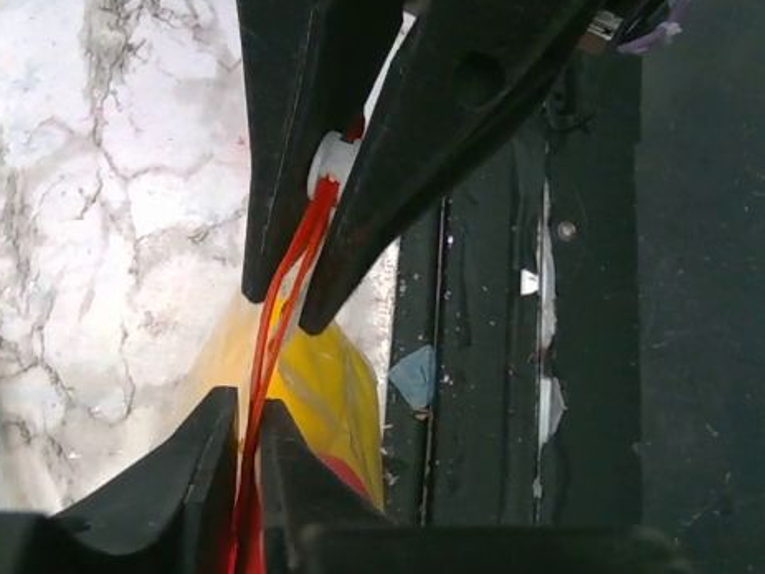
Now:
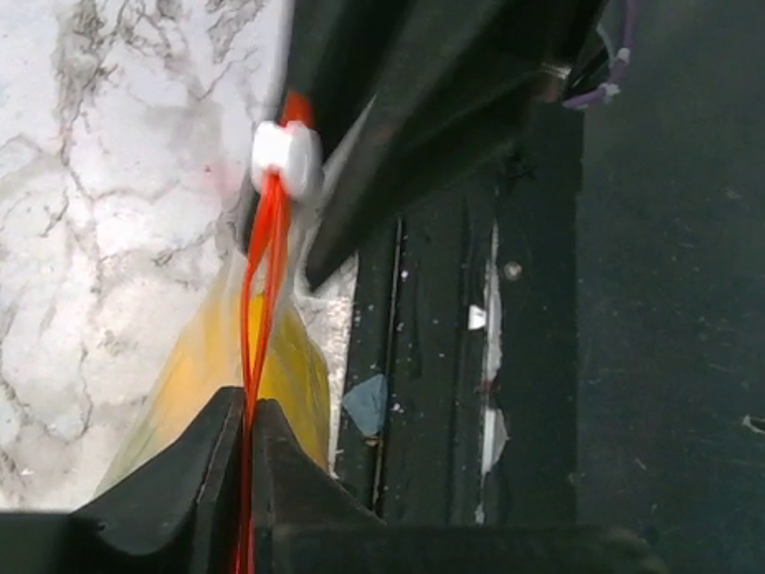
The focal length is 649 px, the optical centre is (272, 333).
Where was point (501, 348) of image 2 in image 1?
[555, 313]
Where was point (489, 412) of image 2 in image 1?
[545, 381]
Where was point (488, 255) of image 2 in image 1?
[539, 216]
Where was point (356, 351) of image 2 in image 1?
[401, 322]
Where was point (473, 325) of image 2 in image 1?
[525, 289]
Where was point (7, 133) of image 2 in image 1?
[39, 116]
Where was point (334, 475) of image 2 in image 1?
[382, 452]
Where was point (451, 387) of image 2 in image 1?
[504, 356]
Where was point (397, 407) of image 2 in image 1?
[446, 379]
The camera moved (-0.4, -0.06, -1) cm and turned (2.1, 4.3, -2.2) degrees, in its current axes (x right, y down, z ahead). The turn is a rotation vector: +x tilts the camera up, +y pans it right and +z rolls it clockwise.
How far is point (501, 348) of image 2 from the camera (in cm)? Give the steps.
Same point in image 1: (555, 313)
Lens distortion: small
Without the rotation = (555, 313) rotated by (-2.1, -4.3, 2.2) degrees = (499, 347)
Shift in x = 499 - 501 = -2 px, too small to triangulate
Depth ~ 41.9 cm
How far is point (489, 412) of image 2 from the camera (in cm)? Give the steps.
Same point in image 1: (545, 381)
Lens distortion: small
Without the rotation = (545, 381) rotated by (-2.1, -4.3, 2.2) degrees = (488, 413)
Shift in x = 488 - 489 = -1 px, too small to triangulate
Depth ~ 40.7 cm
